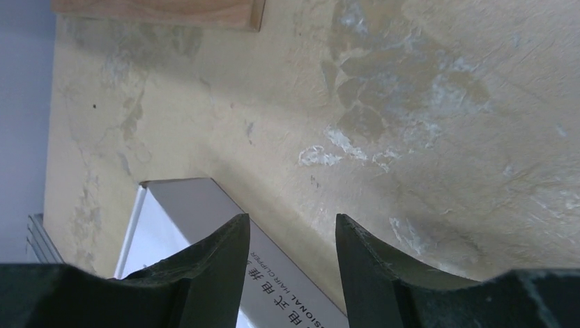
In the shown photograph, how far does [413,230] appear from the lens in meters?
0.166

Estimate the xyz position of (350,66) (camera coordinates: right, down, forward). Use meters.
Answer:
(0.037, -0.060, 0.185)

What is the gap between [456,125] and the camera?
0.151 metres

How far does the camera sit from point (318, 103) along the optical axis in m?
0.200

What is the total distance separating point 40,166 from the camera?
1.933 feet

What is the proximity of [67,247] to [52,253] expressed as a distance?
0.075 meters

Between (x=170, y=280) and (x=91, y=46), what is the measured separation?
0.467 metres

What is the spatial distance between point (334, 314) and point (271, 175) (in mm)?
105

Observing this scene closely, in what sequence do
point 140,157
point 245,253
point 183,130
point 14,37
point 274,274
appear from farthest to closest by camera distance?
point 14,37 > point 140,157 > point 183,130 > point 274,274 > point 245,253

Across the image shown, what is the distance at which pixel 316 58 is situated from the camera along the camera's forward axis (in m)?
0.200

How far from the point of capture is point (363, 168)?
0.183m

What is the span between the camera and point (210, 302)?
7.8cm

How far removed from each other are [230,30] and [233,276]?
20.6 cm

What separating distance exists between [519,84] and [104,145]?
443mm

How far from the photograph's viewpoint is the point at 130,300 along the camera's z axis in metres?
0.045

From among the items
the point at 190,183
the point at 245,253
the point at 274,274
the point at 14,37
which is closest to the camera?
the point at 245,253

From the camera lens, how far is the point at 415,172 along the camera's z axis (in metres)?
0.164

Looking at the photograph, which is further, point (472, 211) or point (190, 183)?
point (190, 183)

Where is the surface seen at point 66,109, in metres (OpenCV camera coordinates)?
(-0.356, -0.087, 0.485)

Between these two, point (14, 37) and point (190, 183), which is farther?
point (14, 37)

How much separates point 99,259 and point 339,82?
0.436 m

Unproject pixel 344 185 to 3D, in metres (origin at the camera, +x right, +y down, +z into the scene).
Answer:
(0.034, 0.014, 0.191)

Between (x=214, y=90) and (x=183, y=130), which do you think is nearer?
(x=214, y=90)
